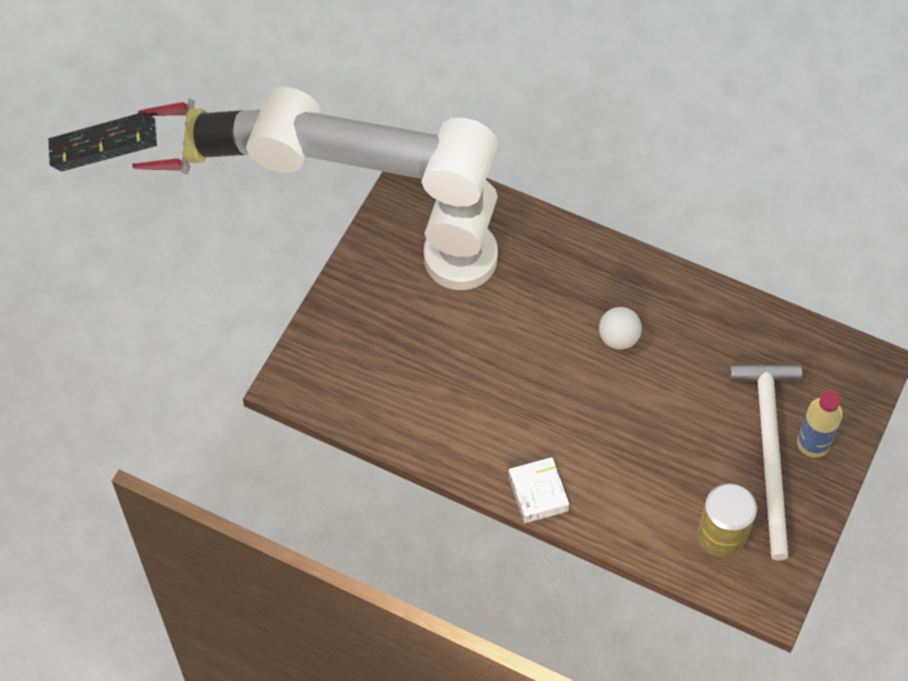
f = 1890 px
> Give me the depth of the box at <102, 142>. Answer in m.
3.04 m
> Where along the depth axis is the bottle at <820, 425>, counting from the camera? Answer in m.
2.81 m
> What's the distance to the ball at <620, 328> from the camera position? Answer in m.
2.94 m
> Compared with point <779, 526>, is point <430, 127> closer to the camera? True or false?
false
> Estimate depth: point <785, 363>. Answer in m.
2.98 m
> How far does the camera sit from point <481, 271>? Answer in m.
3.02 m
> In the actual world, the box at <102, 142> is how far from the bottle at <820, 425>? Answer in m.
1.22 m
